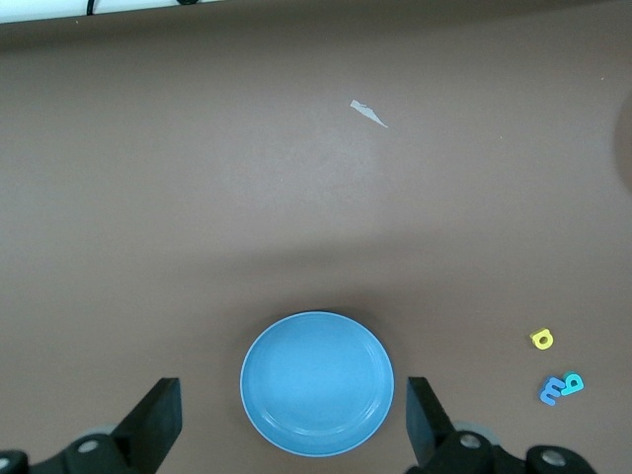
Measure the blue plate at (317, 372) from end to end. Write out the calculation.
Real span ≈ 19.7 cm
Edge pixels: (264, 437), (369, 332)
Apparent span = √((369 − 264)² + (437 − 332)²) = 148 px
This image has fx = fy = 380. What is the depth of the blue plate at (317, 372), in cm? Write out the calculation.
Depth = focal length × real span ÷ apparent span = 380 × 19.7 ÷ 148 = 50.6 cm
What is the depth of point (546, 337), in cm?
50.9
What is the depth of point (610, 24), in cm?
47.1
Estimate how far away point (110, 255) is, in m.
0.504
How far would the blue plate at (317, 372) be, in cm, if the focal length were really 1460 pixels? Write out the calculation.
Depth = focal length × real span ÷ apparent span = 1460 × 19.7 ÷ 148 = 194.3 cm
